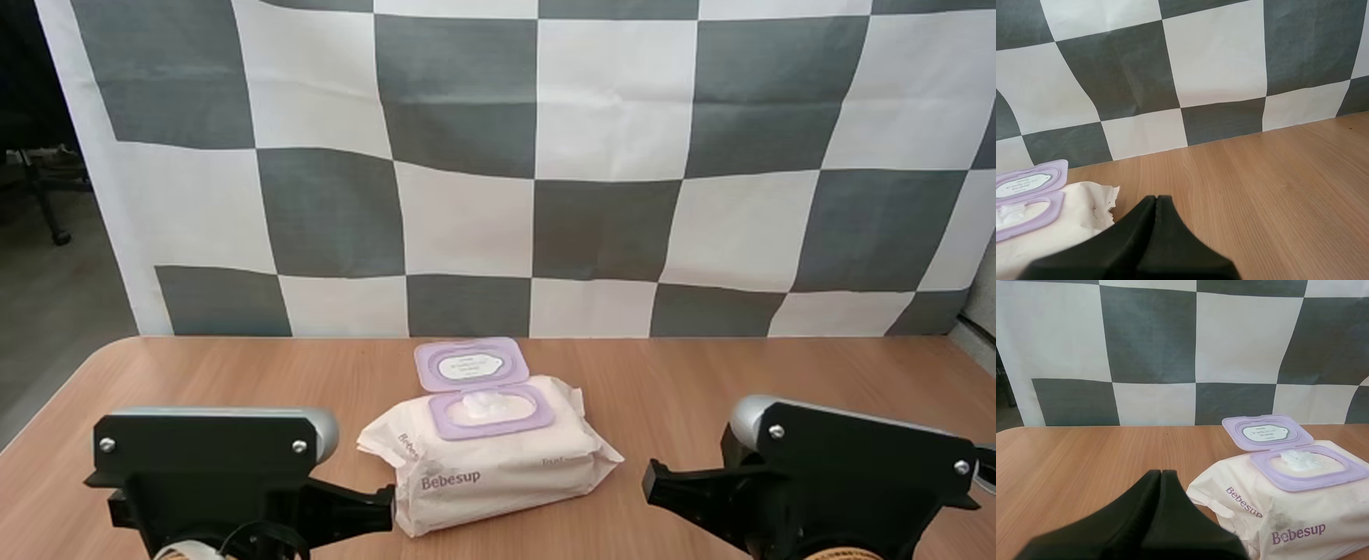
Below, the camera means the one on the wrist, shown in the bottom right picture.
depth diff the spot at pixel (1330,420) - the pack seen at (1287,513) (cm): 26.7
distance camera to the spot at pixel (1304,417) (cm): 45.9
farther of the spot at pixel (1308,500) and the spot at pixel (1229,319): spot at pixel (1229,319)
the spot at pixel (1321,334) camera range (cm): 35.9
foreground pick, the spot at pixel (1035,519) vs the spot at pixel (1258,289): spot at pixel (1035,519)
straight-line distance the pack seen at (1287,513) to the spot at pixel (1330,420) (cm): 34.9
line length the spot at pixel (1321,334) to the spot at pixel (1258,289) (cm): 12.8
